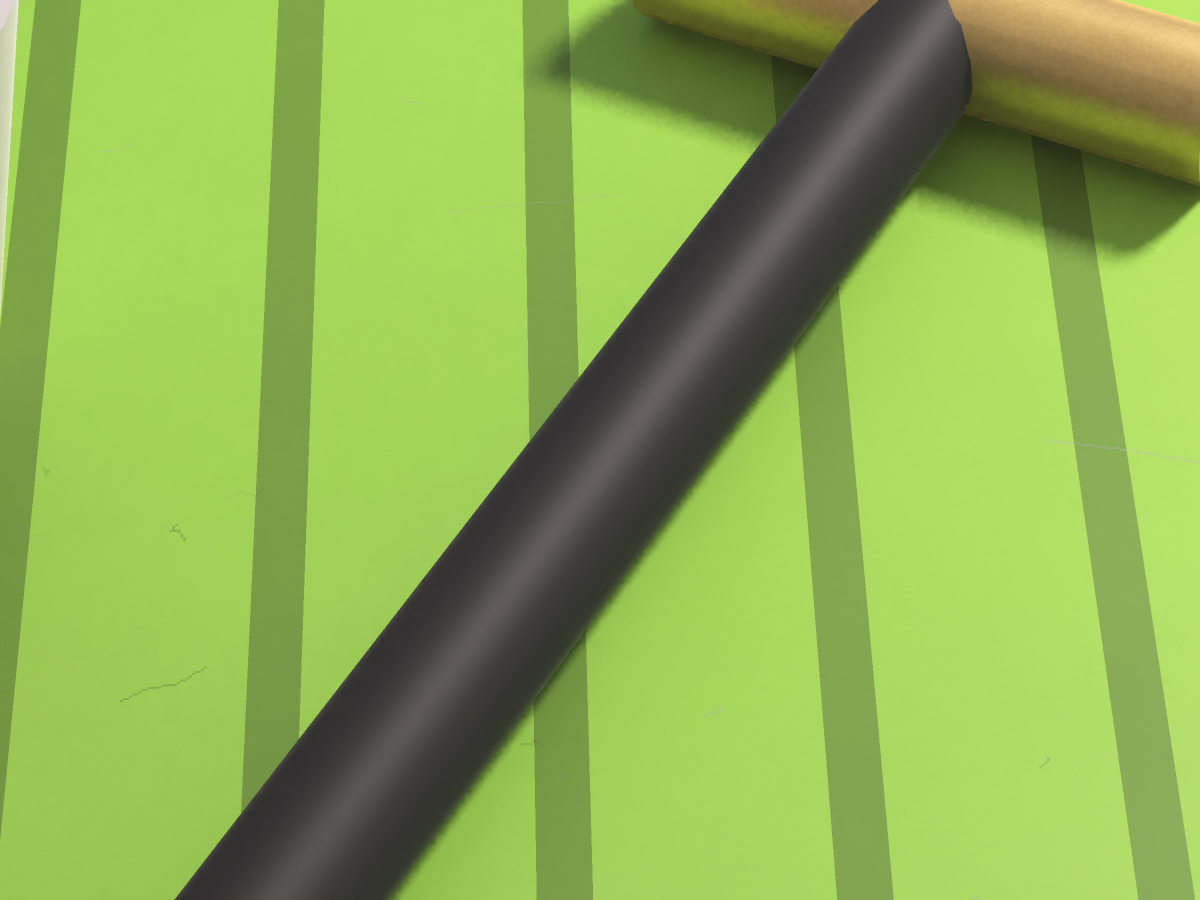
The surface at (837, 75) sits 31.7 inches from the camera.
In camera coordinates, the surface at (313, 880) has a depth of 26.6 inches.
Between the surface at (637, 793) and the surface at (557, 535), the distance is 1.6 inches.
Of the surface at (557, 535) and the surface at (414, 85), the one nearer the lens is the surface at (557, 535).
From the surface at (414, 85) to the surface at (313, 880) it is 8.4 inches.
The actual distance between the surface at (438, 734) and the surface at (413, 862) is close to 0.8 inches.
